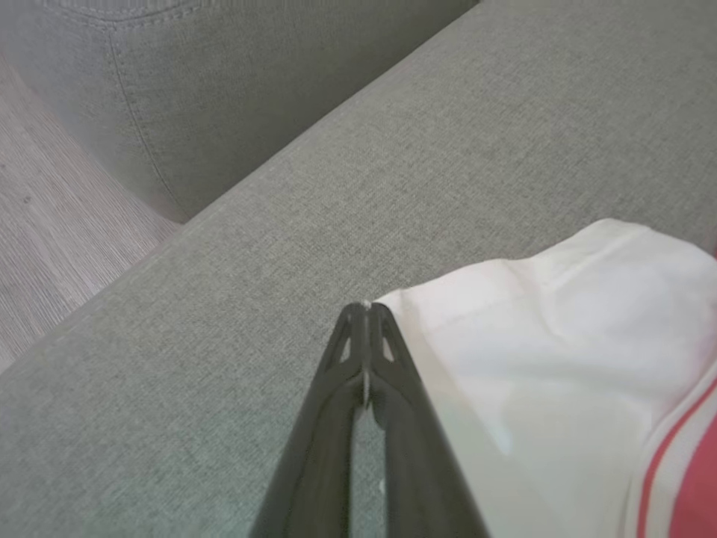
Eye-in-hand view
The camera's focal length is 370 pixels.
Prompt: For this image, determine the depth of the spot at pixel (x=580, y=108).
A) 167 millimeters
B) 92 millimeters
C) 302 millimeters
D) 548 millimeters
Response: A

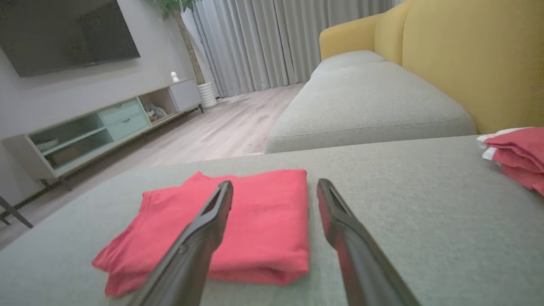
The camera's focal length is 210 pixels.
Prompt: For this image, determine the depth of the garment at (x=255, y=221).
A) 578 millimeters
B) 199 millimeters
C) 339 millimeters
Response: B

